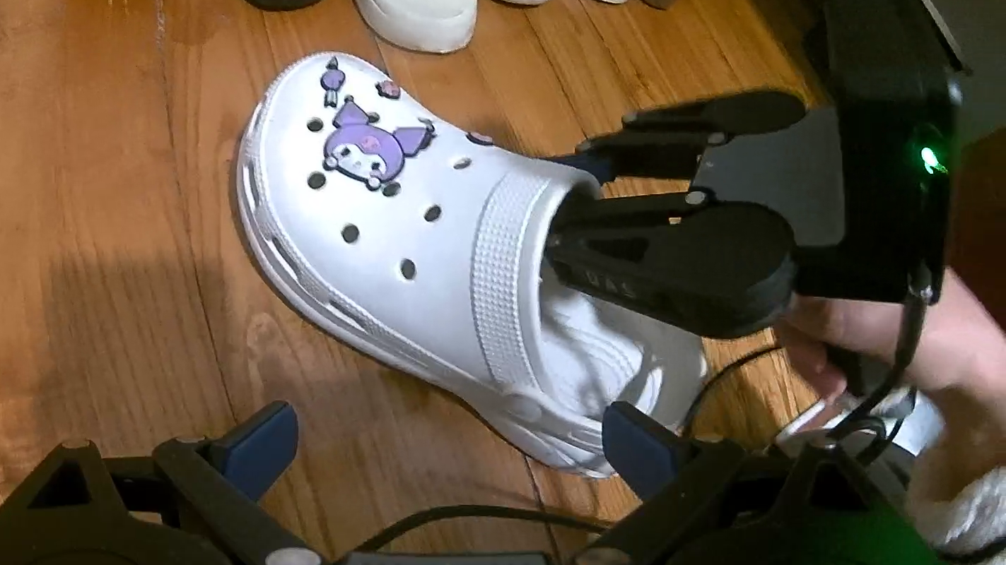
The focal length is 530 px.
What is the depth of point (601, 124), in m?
0.401
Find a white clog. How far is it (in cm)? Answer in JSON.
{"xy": [399, 230], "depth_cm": 20.0}
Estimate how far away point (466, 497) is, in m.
0.280
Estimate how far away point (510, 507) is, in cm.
28.6
